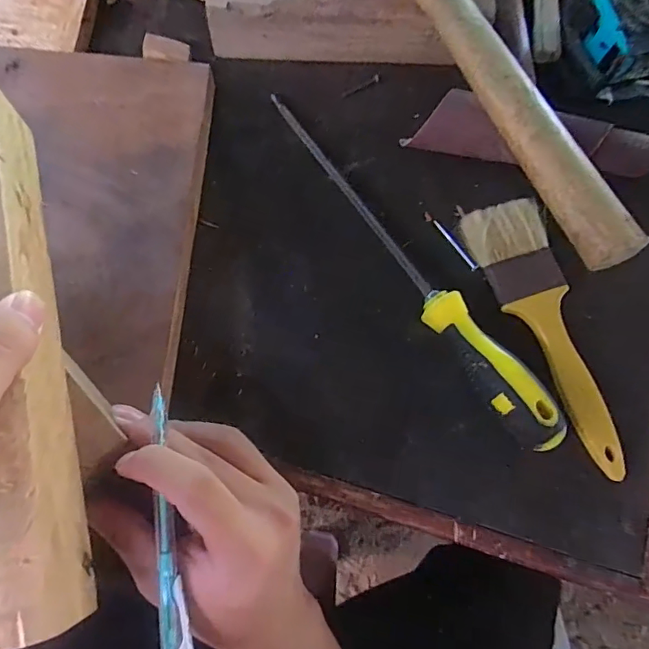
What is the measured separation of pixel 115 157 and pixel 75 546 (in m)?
0.224

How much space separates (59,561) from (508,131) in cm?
30.1

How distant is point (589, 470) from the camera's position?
0.971 feet

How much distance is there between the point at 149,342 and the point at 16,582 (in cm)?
13.2

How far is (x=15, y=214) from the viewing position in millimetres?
230

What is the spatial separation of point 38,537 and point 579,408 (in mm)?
280

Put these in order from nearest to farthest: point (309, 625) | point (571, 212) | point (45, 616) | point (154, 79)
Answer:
point (45, 616) → point (571, 212) → point (309, 625) → point (154, 79)

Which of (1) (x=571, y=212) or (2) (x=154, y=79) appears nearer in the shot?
(1) (x=571, y=212)

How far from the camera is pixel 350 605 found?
0.642m

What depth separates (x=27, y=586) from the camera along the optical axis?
178mm

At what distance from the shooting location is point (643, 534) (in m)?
0.288

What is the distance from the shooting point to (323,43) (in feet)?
1.159

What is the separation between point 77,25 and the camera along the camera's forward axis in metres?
0.349

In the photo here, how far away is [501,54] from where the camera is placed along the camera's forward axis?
283mm

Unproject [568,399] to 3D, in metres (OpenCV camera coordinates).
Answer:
(0.145, 0.045, 0.301)

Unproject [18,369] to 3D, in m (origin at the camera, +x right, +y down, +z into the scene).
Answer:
(-0.118, 0.017, 0.195)

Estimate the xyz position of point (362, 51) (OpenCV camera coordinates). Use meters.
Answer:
(0.027, -0.193, 0.359)

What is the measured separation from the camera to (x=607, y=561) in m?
0.286

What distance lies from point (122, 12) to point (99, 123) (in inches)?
4.93

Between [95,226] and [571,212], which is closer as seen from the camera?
[571,212]

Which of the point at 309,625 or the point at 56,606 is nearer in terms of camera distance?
the point at 56,606

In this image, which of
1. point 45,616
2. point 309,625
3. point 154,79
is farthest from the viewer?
point 154,79

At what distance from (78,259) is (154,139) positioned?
0.091 meters
